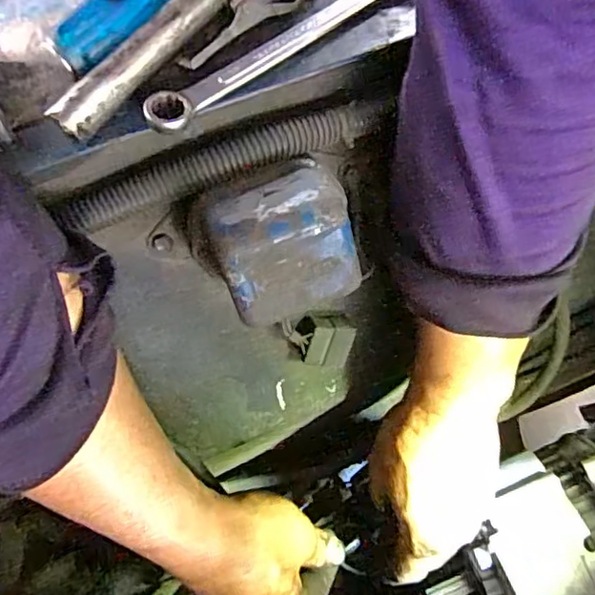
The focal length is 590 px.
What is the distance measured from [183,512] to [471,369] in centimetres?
17.3

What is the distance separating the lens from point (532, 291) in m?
0.294

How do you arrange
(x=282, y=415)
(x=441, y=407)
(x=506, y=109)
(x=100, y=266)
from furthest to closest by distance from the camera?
(x=282, y=415) → (x=441, y=407) → (x=100, y=266) → (x=506, y=109)

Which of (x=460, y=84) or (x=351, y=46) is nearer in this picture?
(x=460, y=84)

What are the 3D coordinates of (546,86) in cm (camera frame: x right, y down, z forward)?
(9.7, -8.2, 22.2)

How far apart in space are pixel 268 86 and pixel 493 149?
0.376 feet

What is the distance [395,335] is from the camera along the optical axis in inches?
22.02

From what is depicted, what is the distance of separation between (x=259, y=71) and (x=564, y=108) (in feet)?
0.470

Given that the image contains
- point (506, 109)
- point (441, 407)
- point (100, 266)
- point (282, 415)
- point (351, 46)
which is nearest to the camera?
point (506, 109)

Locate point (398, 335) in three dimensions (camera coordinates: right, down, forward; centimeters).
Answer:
(9.6, 3.5, 55.8)

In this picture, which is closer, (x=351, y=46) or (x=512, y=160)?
(x=512, y=160)

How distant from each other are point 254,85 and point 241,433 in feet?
0.786

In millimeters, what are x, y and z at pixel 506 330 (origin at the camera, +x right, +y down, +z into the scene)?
(107, 17, 297)

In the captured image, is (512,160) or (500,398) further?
(500,398)

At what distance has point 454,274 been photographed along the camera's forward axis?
0.949 ft

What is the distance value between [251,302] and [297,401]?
0.160m

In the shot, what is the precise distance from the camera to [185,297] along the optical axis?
35.3 cm

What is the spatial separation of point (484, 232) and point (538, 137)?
50 mm

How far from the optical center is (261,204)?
0.275 m

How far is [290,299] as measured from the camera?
11.04 inches

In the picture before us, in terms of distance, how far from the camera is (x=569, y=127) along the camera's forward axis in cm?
23.1

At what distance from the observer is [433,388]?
1.138 ft

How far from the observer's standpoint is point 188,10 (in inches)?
10.82
